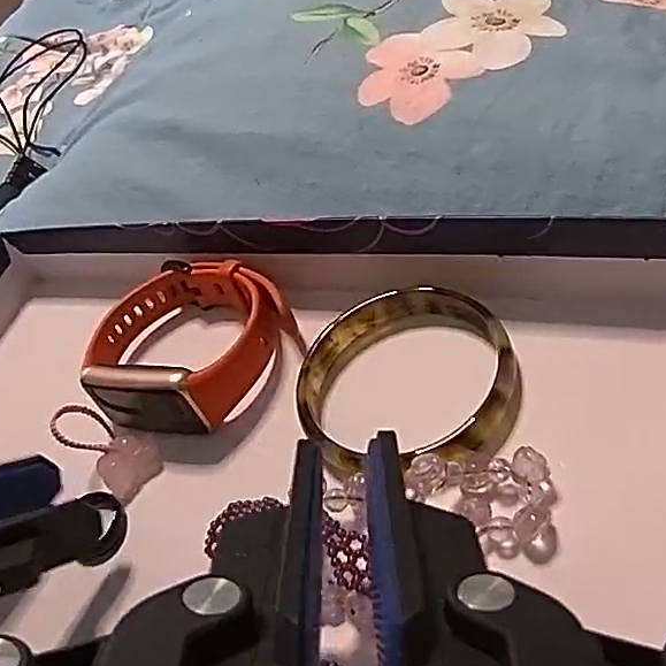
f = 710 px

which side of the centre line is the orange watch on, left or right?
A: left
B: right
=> A: left
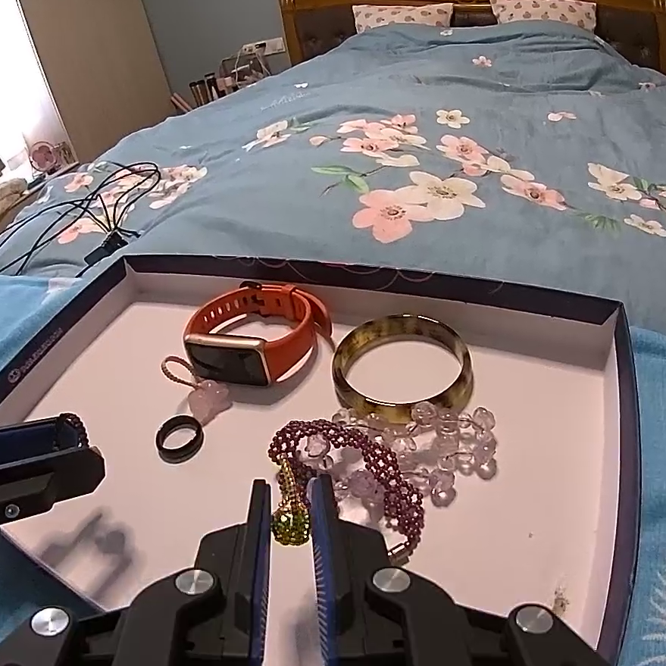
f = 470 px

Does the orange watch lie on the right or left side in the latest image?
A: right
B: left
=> B: left
